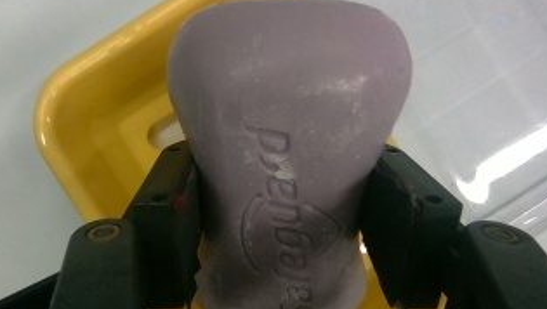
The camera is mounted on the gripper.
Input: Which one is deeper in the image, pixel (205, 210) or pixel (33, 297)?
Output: Pixel (205, 210)
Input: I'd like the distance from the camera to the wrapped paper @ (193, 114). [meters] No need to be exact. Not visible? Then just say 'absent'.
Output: absent
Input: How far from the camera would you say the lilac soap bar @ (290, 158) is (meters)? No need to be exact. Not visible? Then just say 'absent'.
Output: 0.08 m
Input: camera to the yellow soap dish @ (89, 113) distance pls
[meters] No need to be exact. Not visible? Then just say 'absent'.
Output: 0.12 m
